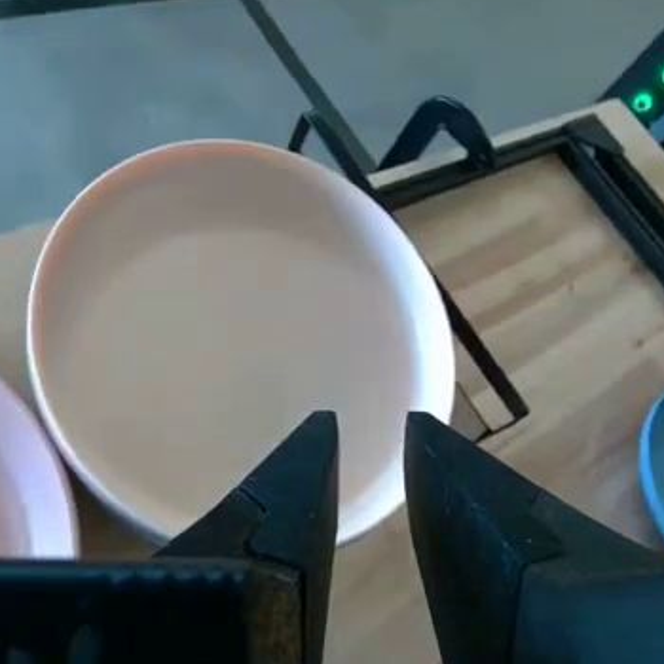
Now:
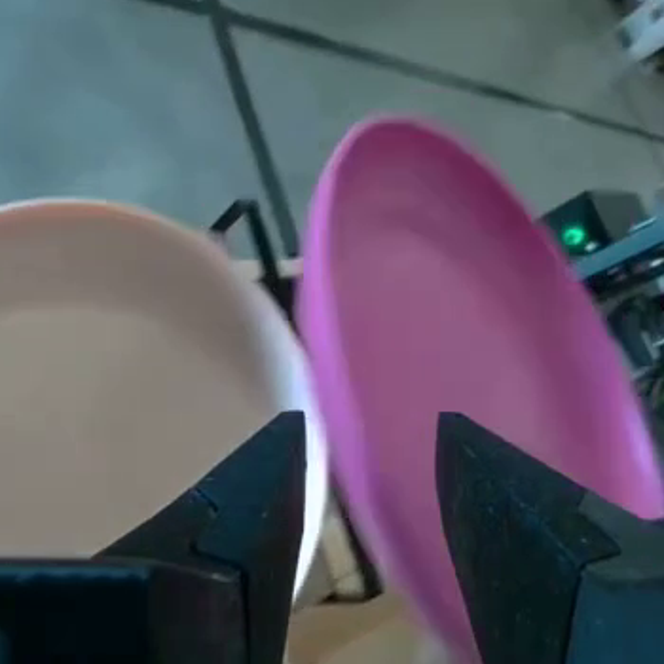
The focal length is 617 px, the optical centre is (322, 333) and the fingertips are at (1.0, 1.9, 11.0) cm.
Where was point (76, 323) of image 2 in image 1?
[205, 248]
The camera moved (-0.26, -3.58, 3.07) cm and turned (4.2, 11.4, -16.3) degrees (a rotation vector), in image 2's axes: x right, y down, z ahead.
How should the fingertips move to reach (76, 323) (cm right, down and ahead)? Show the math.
Match in image 1: (205, 248)
Lens distortion: small
Without the rotation = (205, 248) rotated by (-4.2, -11.4, 16.3) degrees = (99, 241)
Shift in y = 241 - 323 = -82 px
Pixels from centre = 241 - 333 = -92 px
Depth = (focal length × move down - pixels from centre × move ahead) / shift = (617 × (-3.58) - (-92) × 3.07) / (-82) = (-2208.86 - (-282.44)) / (-82) = -1926.42 / (-82) = 23.5 cm
Right of the camera = (x - centre x) × depth / focal length = (76 - 322) × 23.5 / 617 = -9.4 cm
Down from the camera = (y - centre y) × depth / focal length = (323 - 333) × 23.5 / 617 = -0.4 cm
Offset = (right, down, depth) - fingertips = (-9.4, -0.4, 23.5) - (1.0, 1.9, 11.0) = (-10.4, -2.3, 12.5) cm
Is that point where the fingertips would close? no
